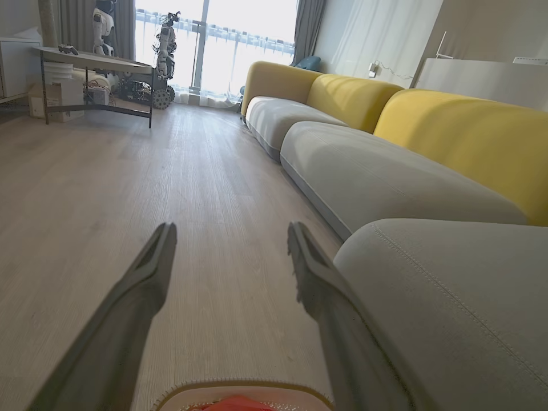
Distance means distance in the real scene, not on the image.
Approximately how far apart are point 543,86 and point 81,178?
2.17 m

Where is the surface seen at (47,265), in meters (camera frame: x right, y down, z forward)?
(-0.629, 0.169, 0.708)

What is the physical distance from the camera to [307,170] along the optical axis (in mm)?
1462

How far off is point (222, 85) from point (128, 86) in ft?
4.16

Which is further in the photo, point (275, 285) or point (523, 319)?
point (275, 285)

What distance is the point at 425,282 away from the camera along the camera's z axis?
0.50m

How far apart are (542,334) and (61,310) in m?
0.88

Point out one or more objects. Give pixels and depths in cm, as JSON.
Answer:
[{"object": "small table", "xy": [96, 60], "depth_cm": 169.7}]

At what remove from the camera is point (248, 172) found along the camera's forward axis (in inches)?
68.69

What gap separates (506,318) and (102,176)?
1.44 metres

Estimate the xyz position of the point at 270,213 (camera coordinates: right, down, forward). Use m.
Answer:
(-0.018, 0.036, 1.307)

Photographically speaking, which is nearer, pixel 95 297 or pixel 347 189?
pixel 95 297

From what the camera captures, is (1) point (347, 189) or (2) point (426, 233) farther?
(1) point (347, 189)

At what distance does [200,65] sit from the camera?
3.58m

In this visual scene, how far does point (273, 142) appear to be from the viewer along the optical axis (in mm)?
1972

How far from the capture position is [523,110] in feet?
3.94

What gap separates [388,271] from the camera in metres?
0.56

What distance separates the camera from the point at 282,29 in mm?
3694
